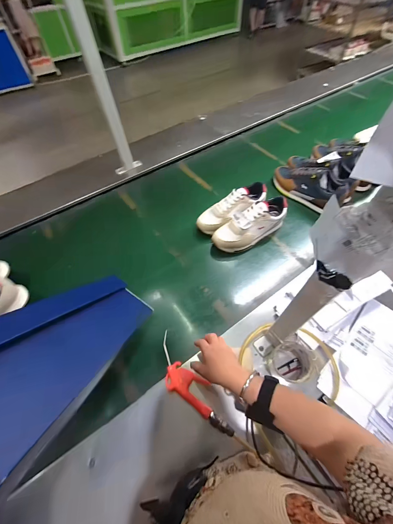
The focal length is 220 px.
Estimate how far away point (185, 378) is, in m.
0.503
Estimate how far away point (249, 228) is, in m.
0.713
